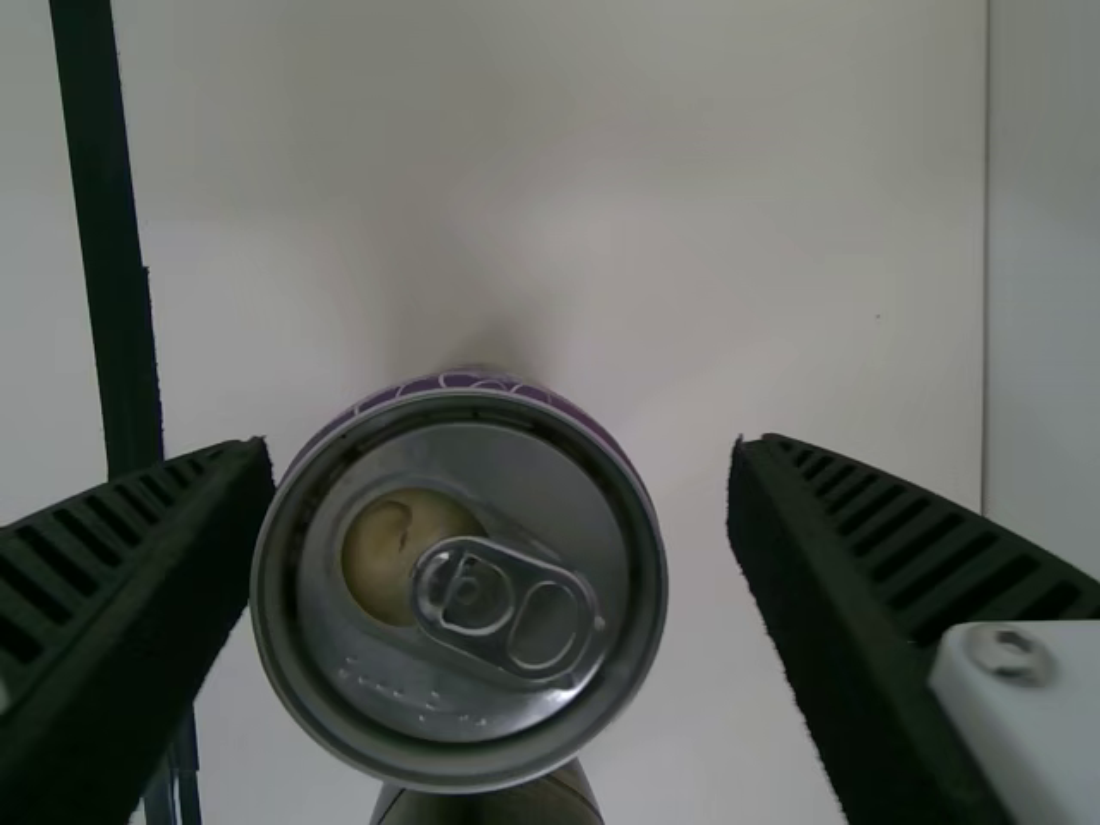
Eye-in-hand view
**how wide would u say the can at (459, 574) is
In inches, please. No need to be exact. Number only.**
2

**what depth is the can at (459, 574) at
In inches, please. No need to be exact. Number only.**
4

